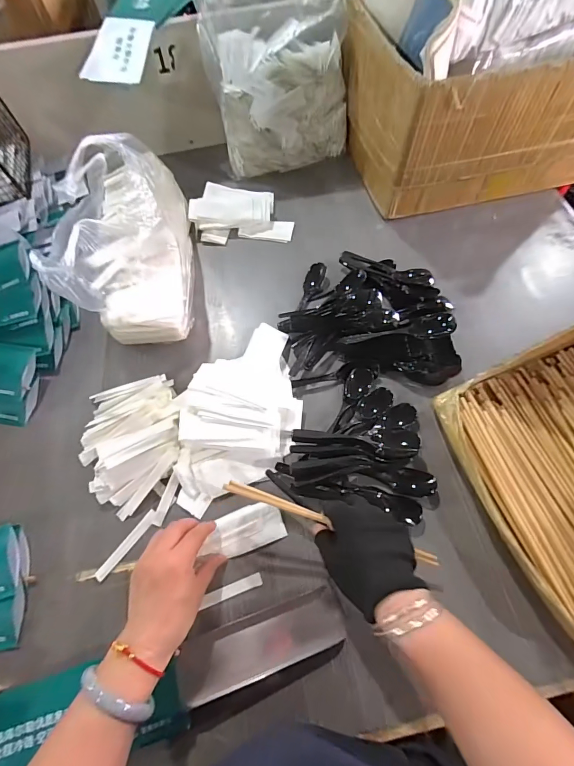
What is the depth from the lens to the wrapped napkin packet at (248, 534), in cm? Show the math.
Opposite edges: (199, 553), (282, 520)
Physical size across the view ≈ 10.7 cm
Apparent size = √((282 − 199)² + (553 − 520)²) = 89 px
Focal length ≈ 370 px
Distance from the camera = focal length × physical size / apparent size = 370 × 10.7 / 89 = 44.5 cm
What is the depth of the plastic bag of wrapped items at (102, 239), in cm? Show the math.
Opposite edges: (125, 133), (125, 345)
Physical size across the view ≈ 29.7 cm
Apparent size = 345 − 133 = 212 px
Distance from the camera = focal length × physical size / apparent size = 370 × 29.7 / 212 = 51.8 cm
